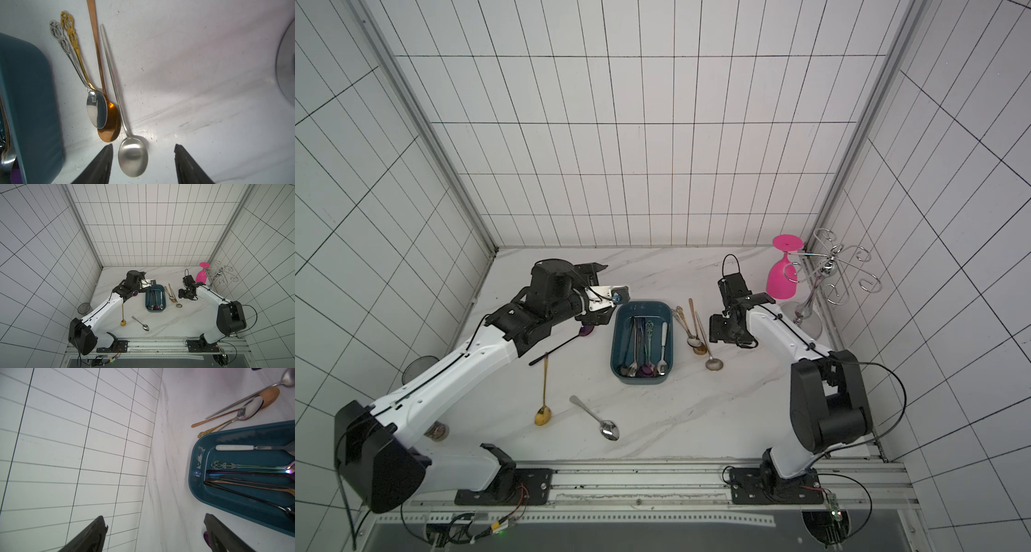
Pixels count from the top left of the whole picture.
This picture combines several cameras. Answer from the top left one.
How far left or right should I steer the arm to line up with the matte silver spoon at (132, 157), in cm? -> Around 1.7 cm left.
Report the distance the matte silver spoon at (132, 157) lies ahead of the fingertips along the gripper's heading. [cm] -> About 4.1 cm.
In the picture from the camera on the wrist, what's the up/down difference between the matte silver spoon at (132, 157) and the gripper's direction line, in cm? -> I'd say 7.1 cm down.
